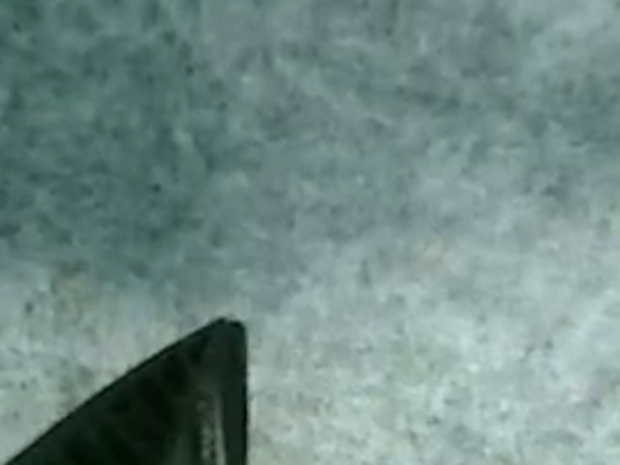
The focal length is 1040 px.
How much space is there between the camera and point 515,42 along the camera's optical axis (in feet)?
0.378

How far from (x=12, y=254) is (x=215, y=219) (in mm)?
25

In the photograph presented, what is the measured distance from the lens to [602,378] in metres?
0.133

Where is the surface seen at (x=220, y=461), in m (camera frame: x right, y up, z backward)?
(-0.009, -0.024, -0.111)

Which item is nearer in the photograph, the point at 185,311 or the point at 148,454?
the point at 148,454

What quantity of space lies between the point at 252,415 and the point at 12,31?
0.056m

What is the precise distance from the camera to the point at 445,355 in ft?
0.432

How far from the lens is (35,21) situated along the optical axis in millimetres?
116

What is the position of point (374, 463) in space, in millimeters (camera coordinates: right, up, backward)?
(8, -30, -138)

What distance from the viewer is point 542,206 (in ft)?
0.405

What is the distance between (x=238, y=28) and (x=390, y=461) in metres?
0.060

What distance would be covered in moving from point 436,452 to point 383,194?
37 millimetres

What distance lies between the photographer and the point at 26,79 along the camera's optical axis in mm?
119

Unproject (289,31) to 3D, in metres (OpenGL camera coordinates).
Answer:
(-0.002, 0.023, -0.115)

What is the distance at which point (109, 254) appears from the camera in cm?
12.7

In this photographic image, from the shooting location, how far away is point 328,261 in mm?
126

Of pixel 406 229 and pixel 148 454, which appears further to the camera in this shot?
pixel 406 229

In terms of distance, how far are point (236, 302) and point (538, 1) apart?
0.051 m

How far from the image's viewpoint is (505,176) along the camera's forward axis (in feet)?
0.400
